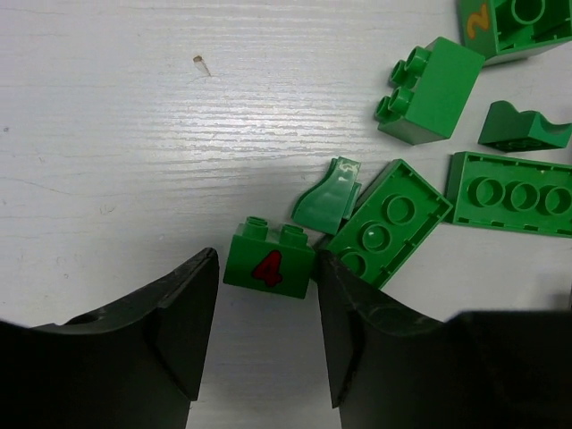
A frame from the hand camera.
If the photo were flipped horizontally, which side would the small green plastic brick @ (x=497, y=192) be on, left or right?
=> Left
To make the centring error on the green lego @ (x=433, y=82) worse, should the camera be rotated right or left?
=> Left
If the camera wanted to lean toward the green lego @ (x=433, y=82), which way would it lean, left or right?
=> Right
